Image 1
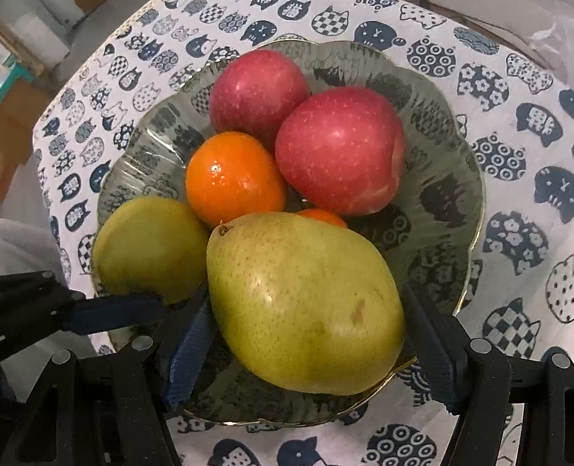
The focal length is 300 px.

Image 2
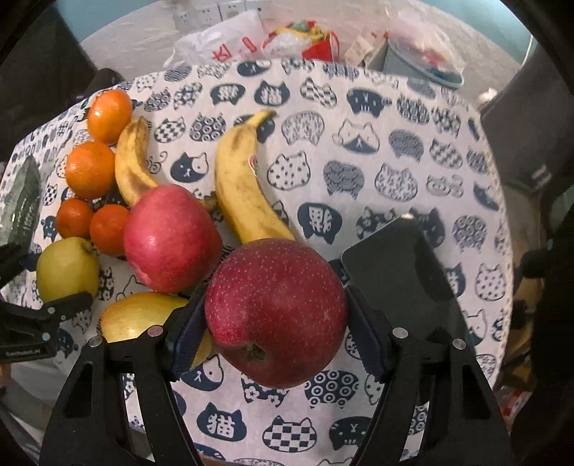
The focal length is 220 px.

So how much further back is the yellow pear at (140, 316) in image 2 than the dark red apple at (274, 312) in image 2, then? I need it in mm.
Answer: 29
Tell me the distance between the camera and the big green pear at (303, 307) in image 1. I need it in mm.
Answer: 84
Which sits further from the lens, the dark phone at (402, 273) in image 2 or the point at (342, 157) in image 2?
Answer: point at (342, 157) in image 2
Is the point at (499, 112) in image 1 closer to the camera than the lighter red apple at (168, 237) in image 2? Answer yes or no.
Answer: no
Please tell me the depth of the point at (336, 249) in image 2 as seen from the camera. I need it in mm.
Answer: 172
